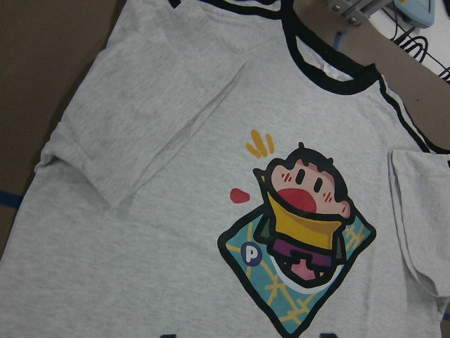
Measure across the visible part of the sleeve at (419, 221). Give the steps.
Real span ≈ 17.9 cm
Endpoints: (419, 153), (419, 282)
Span in pixels = 282 − 153 = 129 px
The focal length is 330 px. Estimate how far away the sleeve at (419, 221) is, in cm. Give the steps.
Depth = focal length × real span / span in pixels = 330 × 17.9 / 129 = 45.8 cm
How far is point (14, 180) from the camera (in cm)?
24.8
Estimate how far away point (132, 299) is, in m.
0.271
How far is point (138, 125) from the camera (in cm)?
30.2
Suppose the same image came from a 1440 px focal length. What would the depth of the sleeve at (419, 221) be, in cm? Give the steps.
Depth = focal length × real span / span in pixels = 1440 × 17.9 / 129 = 199.8 cm
